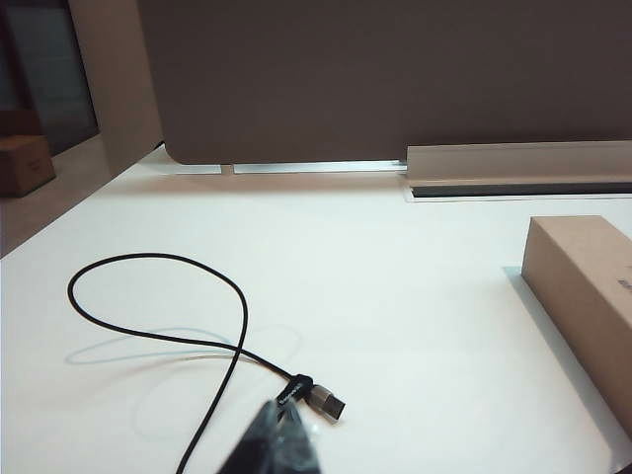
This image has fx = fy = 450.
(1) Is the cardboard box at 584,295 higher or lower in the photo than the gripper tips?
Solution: Higher
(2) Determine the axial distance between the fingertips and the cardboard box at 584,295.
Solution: Roughly 212 millimeters
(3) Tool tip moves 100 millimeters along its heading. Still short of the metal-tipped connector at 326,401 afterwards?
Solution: Yes
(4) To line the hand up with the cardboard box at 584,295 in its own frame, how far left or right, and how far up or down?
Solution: Right 202 millimeters; down 122 millimeters
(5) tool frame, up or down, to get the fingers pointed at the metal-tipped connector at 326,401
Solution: Down
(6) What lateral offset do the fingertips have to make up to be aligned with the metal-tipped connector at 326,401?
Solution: Right 9 millimeters
